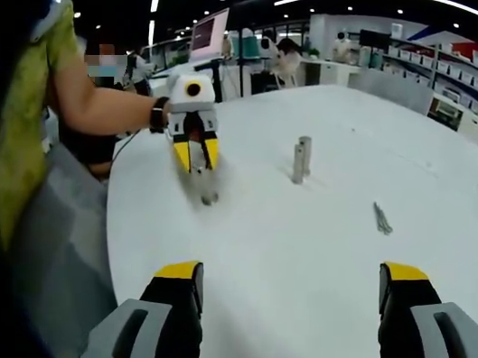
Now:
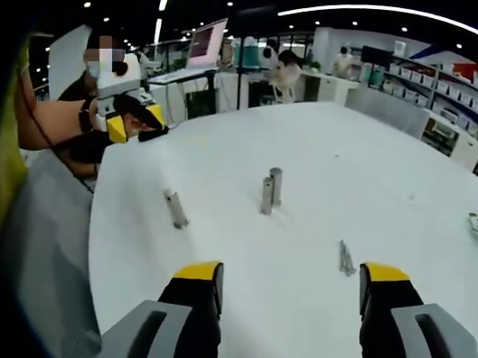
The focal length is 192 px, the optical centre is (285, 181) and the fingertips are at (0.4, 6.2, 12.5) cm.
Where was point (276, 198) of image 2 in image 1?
[306, 167]
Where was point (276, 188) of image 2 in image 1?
[306, 156]
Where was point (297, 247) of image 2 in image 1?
[334, 211]
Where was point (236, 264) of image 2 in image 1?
[270, 235]
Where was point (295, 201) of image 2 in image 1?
[324, 170]
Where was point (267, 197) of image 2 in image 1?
[298, 165]
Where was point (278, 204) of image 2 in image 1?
[308, 173]
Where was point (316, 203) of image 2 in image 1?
[344, 171]
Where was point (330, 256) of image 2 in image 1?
[366, 217]
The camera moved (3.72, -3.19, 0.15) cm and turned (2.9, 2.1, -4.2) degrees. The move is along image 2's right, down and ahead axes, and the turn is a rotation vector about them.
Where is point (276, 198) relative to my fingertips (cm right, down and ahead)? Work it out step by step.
Match in image 1: (306, 167)
Lens distortion: small
Corrected for the turn = (306, 167) rotated by (-2.9, -2.1, 4.2) degrees = (299, 178)
Disparity in x = 299 − 276 = 23 px
Pixels from centre = 299 − 285 = 14 px
Depth = (focal length × move right − pixels from centre × move ahead) ÷ disparity = (192 × 3.72 − 14 × 0.15) ÷ 23 = (714.24 − 2.1) ÷ 23 = 712.14 ÷ 23 = 31.0 cm
Right of the camera ≈ -1.3 cm
Down from the camera ≈ 2.8 cm
Offset = (right, down, depth) − fingertips = (-1.3, 2.8, 31.0) − (0.4, 6.2, 12.5) = (-1.7, -3.4, 18.5) cm
If I closed now, would that point be between the fingertips? no
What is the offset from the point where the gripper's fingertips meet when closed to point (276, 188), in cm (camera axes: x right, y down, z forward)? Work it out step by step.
Match in image 1: (306, 156)
Lens distortion: small
Corrected for the turn = (306, 156) rotated by (-2.9, -2.1, 4.2) degrees = (300, 167)
Disparity in x = 300 − 276 = 24 px
Pixels from centre = 300 − 285 = 15 px
Depth = (focal length × move right − pixels from centre × move ahead) ÷ disparity = (192 × 3.72 − 15 × 0.15) ÷ 24 = (714.24 − 2.25) ÷ 24 = 711.99 ÷ 24 = 29.7 cm
Right of the camera = (x − centre x) × depth ÷ focal length = (276 − 285) × 29.7 ÷ 192 = -1.4 cm
Down from the camera = (y − centre y) × depth ÷ focal length = (188 − 181) × 29.7 ÷ 192 = 1.1 cm
Offset = (right, down, depth) − fingertips = (-1.4, 1.1, 29.7) − (0.4, 6.2, 12.5) = (-1.8, -5.1, 17.2) cm
If I closed now, would that point be between the fingertips? no
